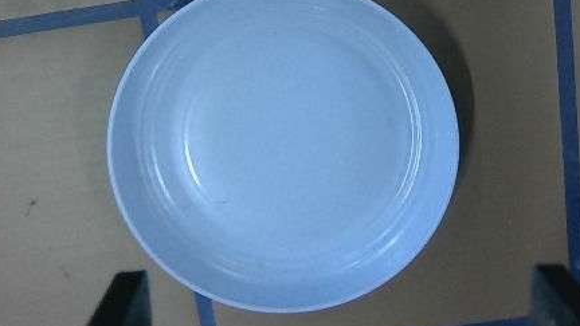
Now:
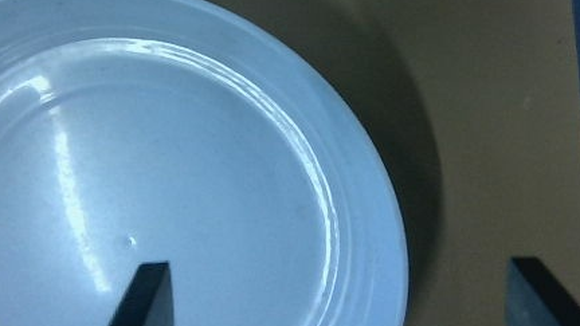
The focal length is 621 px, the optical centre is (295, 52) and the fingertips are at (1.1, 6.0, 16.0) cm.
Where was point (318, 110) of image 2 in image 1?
[411, 58]
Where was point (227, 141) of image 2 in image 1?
[350, 78]
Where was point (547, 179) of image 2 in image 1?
[535, 104]
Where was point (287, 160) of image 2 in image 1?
[384, 89]
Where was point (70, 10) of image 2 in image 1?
out of view
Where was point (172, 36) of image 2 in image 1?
[324, 12]
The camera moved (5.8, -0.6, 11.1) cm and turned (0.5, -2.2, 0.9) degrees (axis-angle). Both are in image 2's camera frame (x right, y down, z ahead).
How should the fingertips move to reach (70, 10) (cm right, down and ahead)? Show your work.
Same point in image 1: out of view, so can't triangulate
Estimated depth ≈ 19.9 cm
Right of the camera = (x - centre x) × depth / focal length = (70 - 295) × 19.9 / 621 = -7.2 cm
Down from the camera = (y - centre y) × depth / focal length = (10 - 52) × 19.9 / 621 = -1.3 cm
From the fingertips = (right, down, depth) - fingertips = (-7.2, -1.3, 19.9) - (1.1, 6.0, 16.0) = (-8.3, -7.3, 3.9) cm
Between the fingers? no
